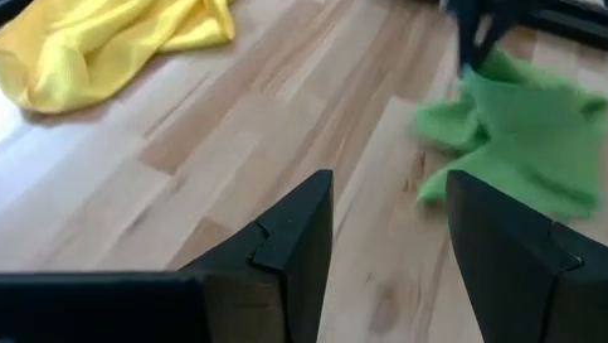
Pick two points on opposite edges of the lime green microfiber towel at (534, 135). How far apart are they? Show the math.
True span ~ 19.1 cm
Opposite edges: (416, 120), (603, 144)
Span in pixels = sqrt((603 - 416)**2 + (144 - 120)**2) = 189 px
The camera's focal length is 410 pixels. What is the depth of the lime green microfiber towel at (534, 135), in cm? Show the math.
Depth = focal length * true span / span in pixels = 410 * 19.1 / 189 = 41.4 cm
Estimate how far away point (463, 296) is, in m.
0.30
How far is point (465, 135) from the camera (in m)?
0.39
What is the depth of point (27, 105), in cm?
35.8
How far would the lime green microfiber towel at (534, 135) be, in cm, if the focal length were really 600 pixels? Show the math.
Depth = focal length * true span / span in pixels = 600 * 19.1 / 189 = 60.6 cm
